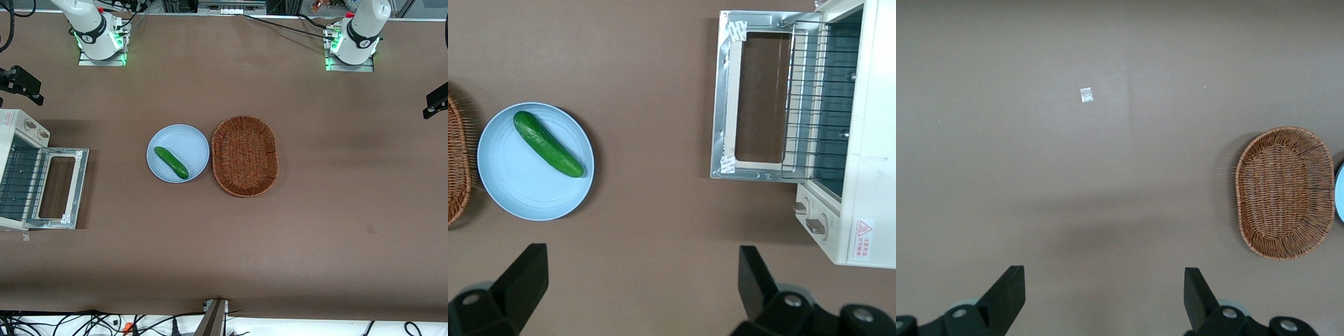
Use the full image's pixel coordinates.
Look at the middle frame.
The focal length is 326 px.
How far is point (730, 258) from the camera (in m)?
0.633
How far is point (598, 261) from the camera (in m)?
0.649
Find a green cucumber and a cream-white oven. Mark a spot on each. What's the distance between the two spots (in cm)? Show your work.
Green cucumber: pixel (547, 145), depth ≈ 57.9 cm
Cream-white oven: pixel (893, 100), depth ≈ 37.6 cm
Gap across the image ≈ 48.4 cm
Depth gap = 57.9 - 37.6 = 20.3 cm
Distance = √(gap across the image² + depth gap²) = √(48.4² + 20.3²) = 52.5 cm
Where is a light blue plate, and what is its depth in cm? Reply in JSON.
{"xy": [502, 184], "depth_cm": 62.2}
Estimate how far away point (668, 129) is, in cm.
60.9
